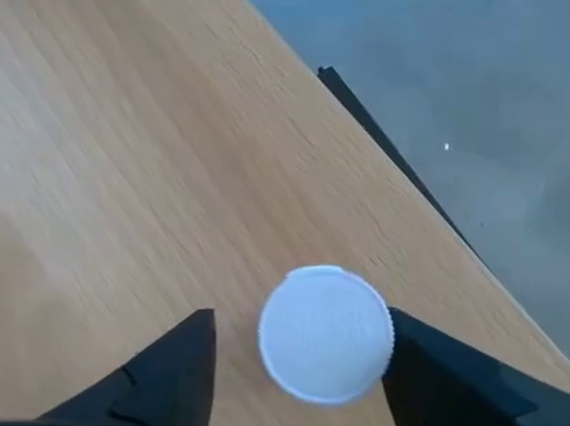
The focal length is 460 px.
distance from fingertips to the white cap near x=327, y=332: 2.2 cm
